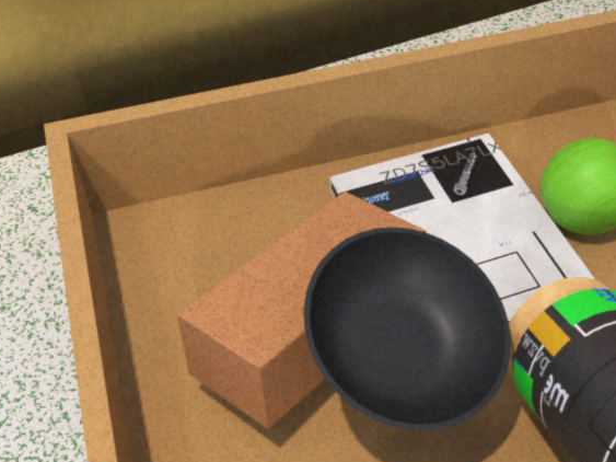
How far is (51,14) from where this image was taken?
662mm

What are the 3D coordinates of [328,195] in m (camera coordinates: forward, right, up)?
(0.624, 0.014, 0.024)

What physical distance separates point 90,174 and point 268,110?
12.1 cm

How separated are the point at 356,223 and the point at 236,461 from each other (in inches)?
5.73

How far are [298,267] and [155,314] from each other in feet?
0.363

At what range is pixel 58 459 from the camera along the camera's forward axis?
504mm

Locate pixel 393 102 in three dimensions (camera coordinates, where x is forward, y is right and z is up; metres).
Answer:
(0.621, 0.057, 0.086)

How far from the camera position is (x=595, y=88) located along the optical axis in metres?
0.664

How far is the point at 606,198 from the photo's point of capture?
550mm

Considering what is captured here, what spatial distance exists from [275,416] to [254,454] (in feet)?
0.115

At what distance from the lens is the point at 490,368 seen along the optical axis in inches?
18.19

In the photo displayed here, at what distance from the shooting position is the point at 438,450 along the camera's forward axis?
19.45 inches

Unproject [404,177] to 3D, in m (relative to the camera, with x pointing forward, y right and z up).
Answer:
(0.613, 0.064, 0.035)

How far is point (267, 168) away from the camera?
0.634m

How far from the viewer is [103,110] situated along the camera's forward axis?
0.736 meters

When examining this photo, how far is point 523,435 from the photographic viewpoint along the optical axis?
1.634 ft

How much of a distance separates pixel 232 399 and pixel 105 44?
0.328 meters
